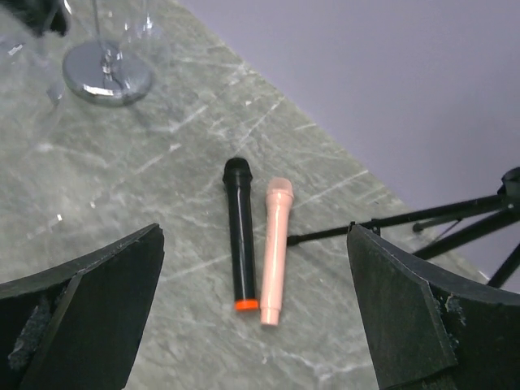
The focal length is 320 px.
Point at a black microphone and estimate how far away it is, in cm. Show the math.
Position in the image: (237, 178)
Opposite edges: (236, 157), (244, 310)
Span in the image = sqrt((244 - 236)^2 + (310 - 157)^2) = 153 px
Actual span ≈ 23.9 cm
Depth = focal length * actual span / span in the image = 320 * 23.9 / 153 = 50.0 cm
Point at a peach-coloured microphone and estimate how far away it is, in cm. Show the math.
Position in the image: (279, 199)
Opposite edges: (266, 324), (281, 178)
Span in the image = sqrt((281 - 266)^2 + (324 - 178)^2) = 147 px
Actual span ≈ 23.0 cm
Depth = focal length * actual span / span in the image = 320 * 23.0 / 147 = 50.1 cm
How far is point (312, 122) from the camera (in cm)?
69.5
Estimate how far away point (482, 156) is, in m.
0.530
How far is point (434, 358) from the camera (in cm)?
7.1
